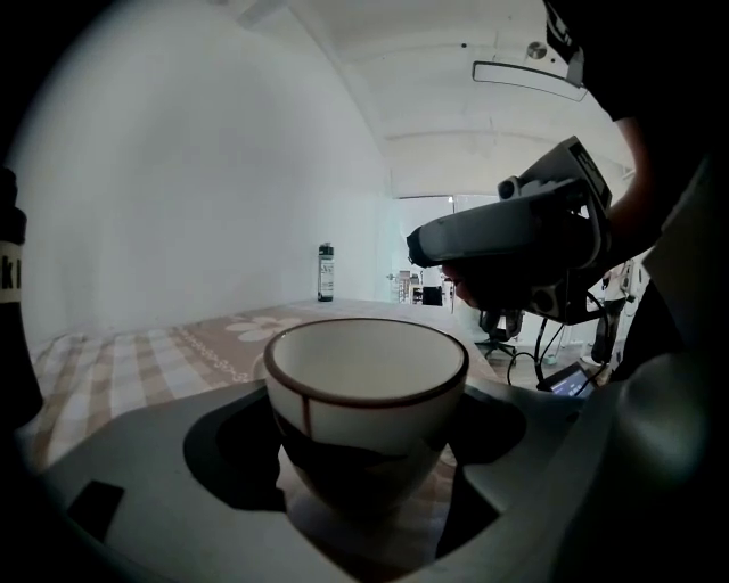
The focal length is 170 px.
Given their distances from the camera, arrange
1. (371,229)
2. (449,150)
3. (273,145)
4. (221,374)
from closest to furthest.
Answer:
(221,374), (273,145), (371,229), (449,150)

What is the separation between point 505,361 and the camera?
1951 millimetres

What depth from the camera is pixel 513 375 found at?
1.610m

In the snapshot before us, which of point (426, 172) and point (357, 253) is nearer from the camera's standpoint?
point (357, 253)

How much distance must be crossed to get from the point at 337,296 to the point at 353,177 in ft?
2.981

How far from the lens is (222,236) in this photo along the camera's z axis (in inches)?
15.72

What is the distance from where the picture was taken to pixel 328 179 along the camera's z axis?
0.874 m

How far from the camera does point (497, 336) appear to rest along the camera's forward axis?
81.70 inches

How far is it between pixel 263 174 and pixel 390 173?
2.326m

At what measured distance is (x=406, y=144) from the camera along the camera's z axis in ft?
7.157

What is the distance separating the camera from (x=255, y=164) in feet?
1.489

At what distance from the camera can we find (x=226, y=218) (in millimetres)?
400

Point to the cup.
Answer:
[368,393]

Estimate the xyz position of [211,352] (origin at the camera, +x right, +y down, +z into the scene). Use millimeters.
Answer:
(-239, 97, 208)

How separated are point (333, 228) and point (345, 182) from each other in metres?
0.389

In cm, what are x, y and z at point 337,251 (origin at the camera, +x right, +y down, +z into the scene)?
(-16.2, -23.9, 102.3)

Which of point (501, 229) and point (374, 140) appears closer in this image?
point (501, 229)

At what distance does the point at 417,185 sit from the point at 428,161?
0.430m
